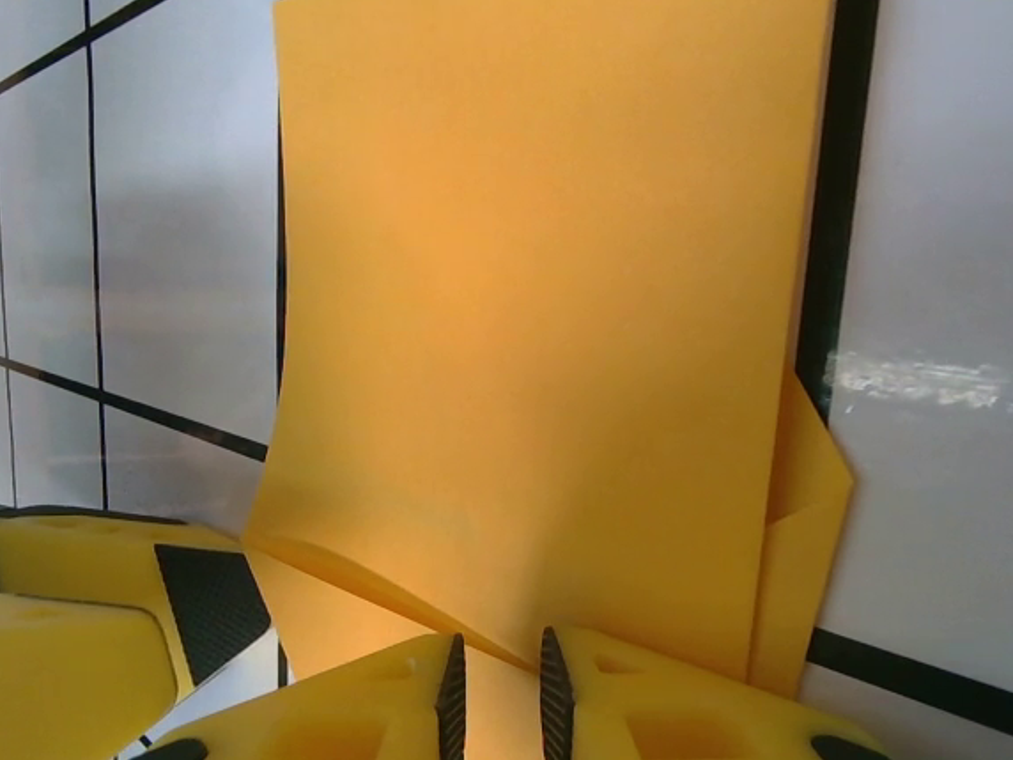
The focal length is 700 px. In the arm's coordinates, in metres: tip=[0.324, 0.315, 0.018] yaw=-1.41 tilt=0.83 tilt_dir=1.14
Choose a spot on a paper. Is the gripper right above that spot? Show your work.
Paper: pixel (546, 296)
Going straight down, the gripper lands at: (541, 652)
Error right in the image ≈ 0.004 m
Error up in the image ≈ 0.049 m
Image right, in the arm's axes = (cos(yaw), sin(yaw)) = (cos(-1.41), sin(-1.41)) = (0.160, -0.987)
Image up, in the arm's axes = (-sin(yaw), cos(yaw)) = (0.987, 0.160)
Move = error right × image right + error up × image up = 0.004 × (0.160, -0.987) + 0.049 × (0.987, 0.160) = (0.049, 0.004) m
Goal = tip + move = (0.324, 0.315) + (0.049, 0.004) = (0.373, 0.319) m
Length of the move = √(0.049² + 0.004²) = 0.049 m
Lined up (within 0.02 m)? 0.049 ≥ 0.02, so no
